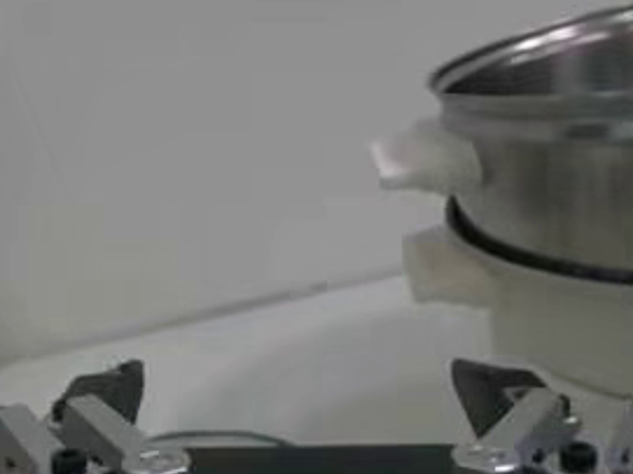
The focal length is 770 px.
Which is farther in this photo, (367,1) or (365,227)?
(365,227)

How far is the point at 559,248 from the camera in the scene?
31.2 centimetres

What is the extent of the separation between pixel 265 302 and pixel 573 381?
0.438 metres

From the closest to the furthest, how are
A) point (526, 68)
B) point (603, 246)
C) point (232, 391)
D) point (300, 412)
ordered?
1. point (603, 246)
2. point (526, 68)
3. point (300, 412)
4. point (232, 391)

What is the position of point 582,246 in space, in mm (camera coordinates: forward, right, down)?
(302, 101, 3)

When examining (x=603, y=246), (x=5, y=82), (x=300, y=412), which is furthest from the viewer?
(x=5, y=82)

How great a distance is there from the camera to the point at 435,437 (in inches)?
19.23

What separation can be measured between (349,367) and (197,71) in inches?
11.52

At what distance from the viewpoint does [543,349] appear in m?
0.342

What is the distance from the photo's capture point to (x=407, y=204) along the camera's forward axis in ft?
2.408

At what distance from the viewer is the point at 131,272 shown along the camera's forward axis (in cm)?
72.8

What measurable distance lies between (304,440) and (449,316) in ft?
0.616

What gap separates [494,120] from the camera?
1.025ft

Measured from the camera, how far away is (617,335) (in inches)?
12.03

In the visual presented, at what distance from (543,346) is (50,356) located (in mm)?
536

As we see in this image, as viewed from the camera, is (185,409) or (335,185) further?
(335,185)

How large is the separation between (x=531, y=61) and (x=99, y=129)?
394 millimetres

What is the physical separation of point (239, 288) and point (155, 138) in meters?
0.164

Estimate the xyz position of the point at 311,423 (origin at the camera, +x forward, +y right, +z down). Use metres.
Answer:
(0.531, -0.004, 0.126)

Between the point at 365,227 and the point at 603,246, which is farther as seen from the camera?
the point at 365,227

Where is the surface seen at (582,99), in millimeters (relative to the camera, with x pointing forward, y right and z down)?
(276, 93, -49)

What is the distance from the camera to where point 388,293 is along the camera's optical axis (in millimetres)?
707

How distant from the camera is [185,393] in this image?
23.89 inches
